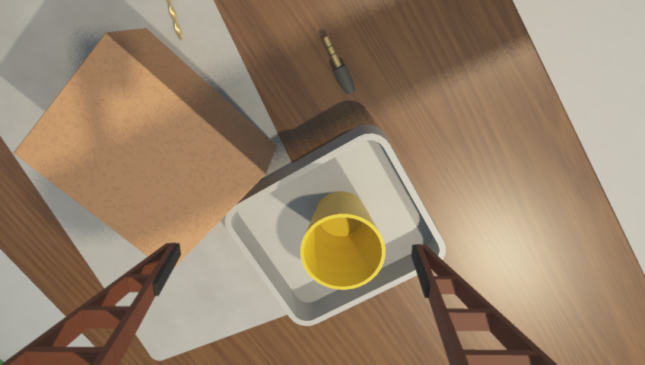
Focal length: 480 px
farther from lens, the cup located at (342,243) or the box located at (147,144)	cup
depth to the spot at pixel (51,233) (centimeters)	50
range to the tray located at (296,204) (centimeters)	48
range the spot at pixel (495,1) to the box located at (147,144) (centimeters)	32
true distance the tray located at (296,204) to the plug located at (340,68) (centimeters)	14
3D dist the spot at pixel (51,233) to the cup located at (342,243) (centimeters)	31
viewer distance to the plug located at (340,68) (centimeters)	43
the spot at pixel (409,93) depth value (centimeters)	45
